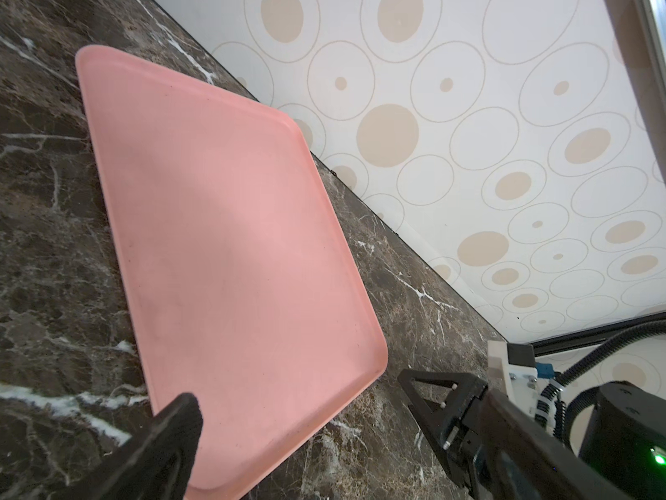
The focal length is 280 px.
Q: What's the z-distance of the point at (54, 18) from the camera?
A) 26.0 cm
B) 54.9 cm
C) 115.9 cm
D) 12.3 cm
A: A
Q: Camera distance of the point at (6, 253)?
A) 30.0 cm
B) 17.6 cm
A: B
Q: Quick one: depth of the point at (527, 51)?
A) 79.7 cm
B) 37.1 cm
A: B
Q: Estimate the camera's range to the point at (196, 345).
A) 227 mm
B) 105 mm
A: A
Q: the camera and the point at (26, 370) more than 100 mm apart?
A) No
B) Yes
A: B
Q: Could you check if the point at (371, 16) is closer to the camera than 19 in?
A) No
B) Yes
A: B
